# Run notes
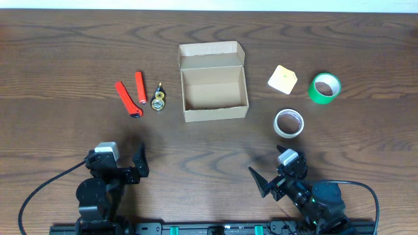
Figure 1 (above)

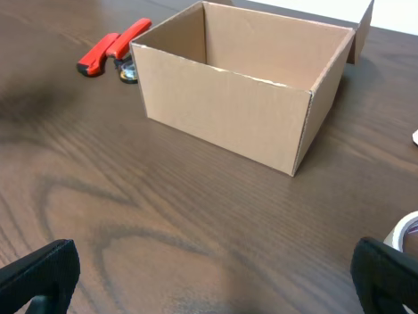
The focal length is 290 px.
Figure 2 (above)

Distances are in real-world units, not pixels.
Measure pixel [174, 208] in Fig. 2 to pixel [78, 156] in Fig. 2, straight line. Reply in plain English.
Measured in 3D, the distance from pixel [174, 208] in Fig. 2 to pixel [78, 156] in Fig. 2 is 0.134 m.
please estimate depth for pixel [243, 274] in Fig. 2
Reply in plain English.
Pixel [243, 274] in Fig. 2 lies at roughly 0.226 m from the camera.
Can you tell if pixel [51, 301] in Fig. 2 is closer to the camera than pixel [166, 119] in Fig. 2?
yep
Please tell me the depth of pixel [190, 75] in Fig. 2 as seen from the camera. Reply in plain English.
From where the picture was taken, pixel [190, 75] in Fig. 2 is about 0.265 m away.
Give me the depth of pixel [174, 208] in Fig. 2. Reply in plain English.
Pixel [174, 208] in Fig. 2 has a depth from the camera of 0.271 m.
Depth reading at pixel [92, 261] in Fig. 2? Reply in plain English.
Seen from the camera, pixel [92, 261] in Fig. 2 lies at a depth of 0.239 m.
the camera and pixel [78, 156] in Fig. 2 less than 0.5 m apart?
yep
